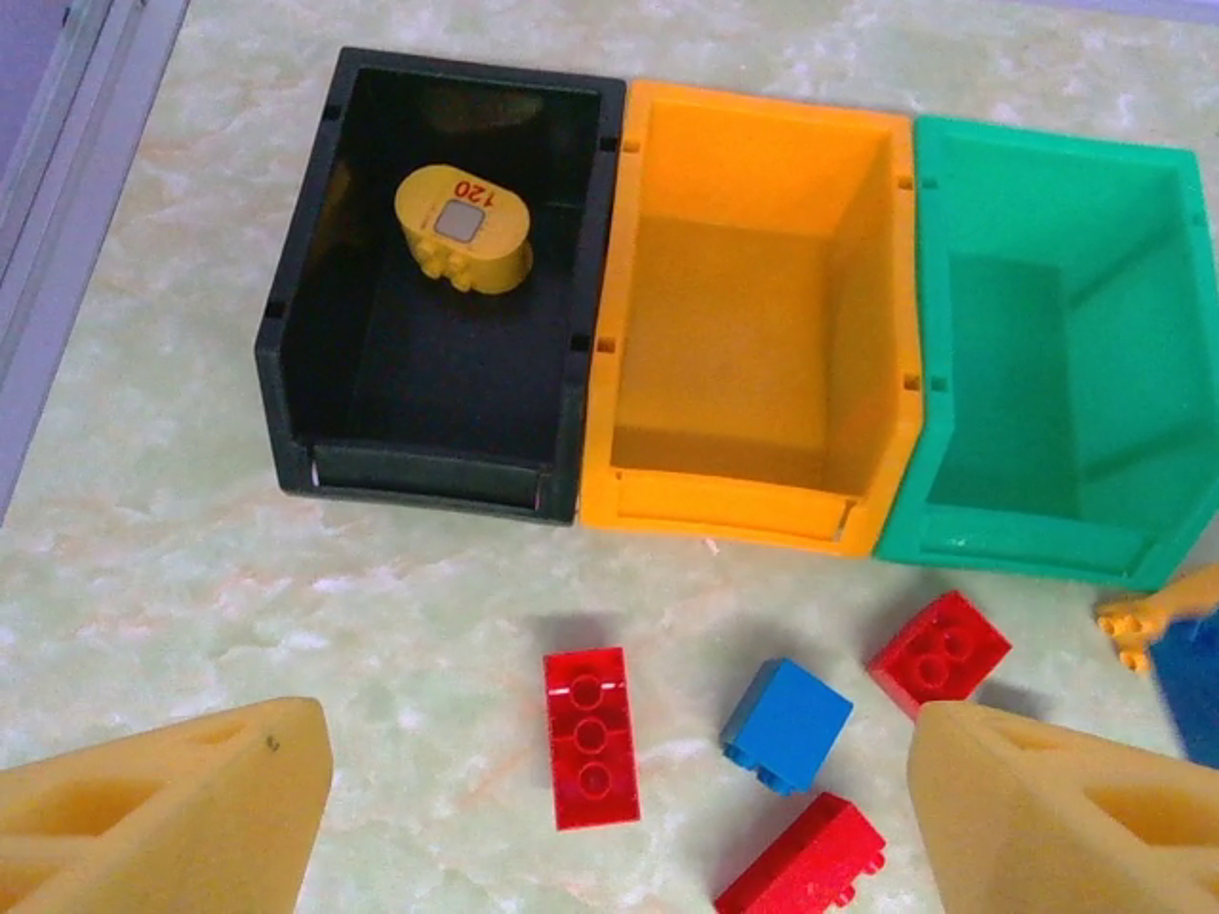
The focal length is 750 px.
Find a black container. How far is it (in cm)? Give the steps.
Pixel: (305, 286)
Edges: (406, 504), (461, 61)
Apparent span = √((461 − 406)² + (504 − 61)²) = 446 px
Real span ≈ 18.4 cm
Distance from the camera = focal length × real span ÷ apparent span = 750 × 18.4 ÷ 446 = 30.9 cm
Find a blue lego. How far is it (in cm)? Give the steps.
Pixel: (785, 720)
Edges: (756, 774), (816, 676)
Apparent span = √((816 − 756)² + (774 − 676)²) = 115 px
Real span ≈ 4.3 cm
Distance from the camera = focal length × real span ÷ apparent span = 750 × 4.3 ÷ 115 = 28.0 cm
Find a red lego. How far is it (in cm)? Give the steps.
Pixel: (587, 737)
Edges: (582, 649), (599, 826)
Apparent span = √((599 − 582)² + (826 − 649)²) = 178 px
Real span ≈ 6.5 cm
Distance from the camera = focal length × real span ÷ apparent span = 750 × 6.5 ÷ 178 = 27.4 cm
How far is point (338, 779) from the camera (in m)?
0.298
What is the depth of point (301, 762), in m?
0.087
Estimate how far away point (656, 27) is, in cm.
41.9
